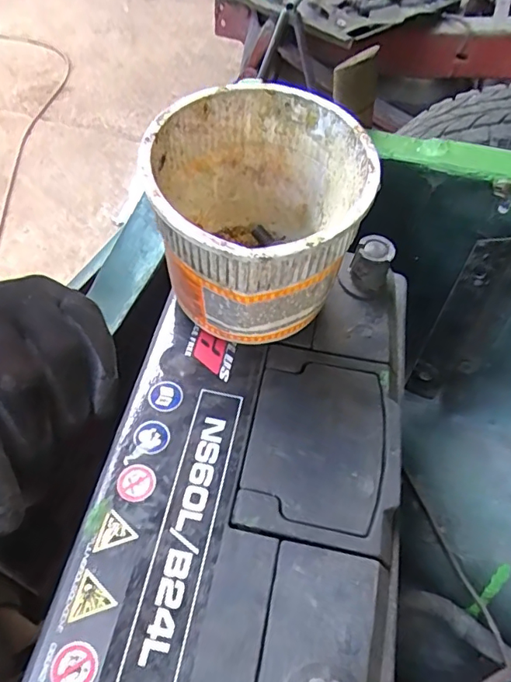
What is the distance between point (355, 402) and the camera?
22.7 centimetres

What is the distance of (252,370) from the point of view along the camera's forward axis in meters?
0.23

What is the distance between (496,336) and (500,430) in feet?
0.22

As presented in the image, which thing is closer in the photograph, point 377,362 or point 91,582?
point 91,582

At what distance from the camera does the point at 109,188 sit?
2080 mm

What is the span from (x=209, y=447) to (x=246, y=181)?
12.9 cm

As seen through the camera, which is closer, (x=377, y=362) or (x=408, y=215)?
(x=377, y=362)

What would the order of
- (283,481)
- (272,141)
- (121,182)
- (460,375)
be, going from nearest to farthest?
(283,481), (272,141), (460,375), (121,182)

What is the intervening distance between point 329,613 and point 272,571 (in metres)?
0.02

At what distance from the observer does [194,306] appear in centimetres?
21.7

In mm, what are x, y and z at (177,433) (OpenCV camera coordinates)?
(-33, 39, 213)

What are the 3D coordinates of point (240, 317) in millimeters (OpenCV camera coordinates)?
(-6, -9, 204)

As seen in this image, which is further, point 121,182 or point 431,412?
point 121,182

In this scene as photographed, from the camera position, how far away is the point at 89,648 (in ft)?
0.55

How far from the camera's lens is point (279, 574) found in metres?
0.18

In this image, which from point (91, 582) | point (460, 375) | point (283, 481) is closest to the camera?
point (91, 582)

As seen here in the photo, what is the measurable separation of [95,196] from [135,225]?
1.94 m

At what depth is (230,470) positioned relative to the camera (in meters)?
0.20

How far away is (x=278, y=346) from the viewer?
238 millimetres

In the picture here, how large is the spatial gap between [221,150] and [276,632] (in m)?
0.20

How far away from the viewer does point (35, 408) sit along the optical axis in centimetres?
20.1

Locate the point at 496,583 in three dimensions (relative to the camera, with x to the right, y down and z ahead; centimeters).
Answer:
(15.0, 15.1, 31.7)

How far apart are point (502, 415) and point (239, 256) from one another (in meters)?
0.27
